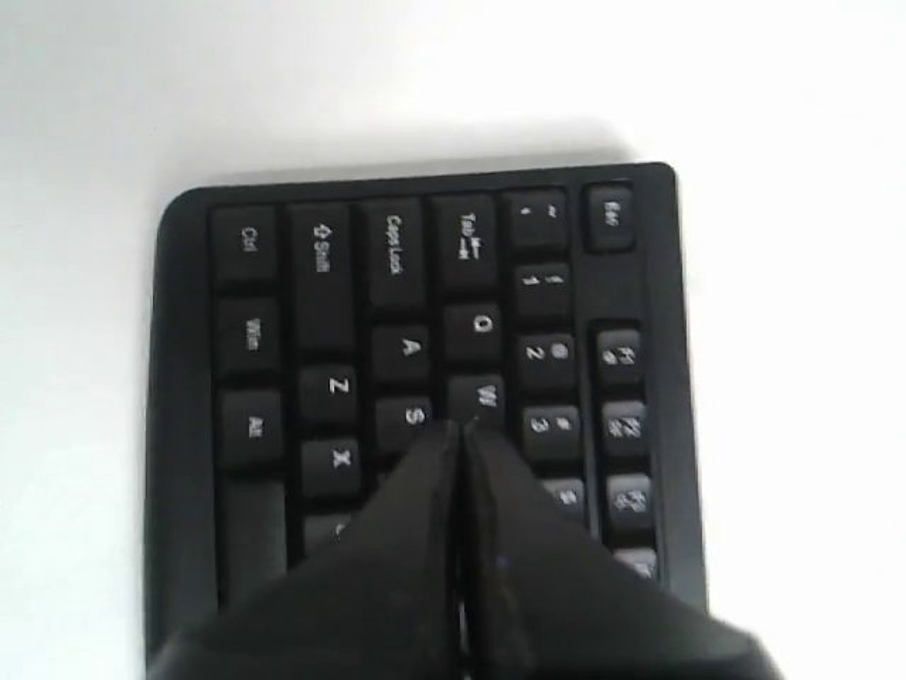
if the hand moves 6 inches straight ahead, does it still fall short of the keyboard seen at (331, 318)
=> No
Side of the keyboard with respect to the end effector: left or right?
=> Left
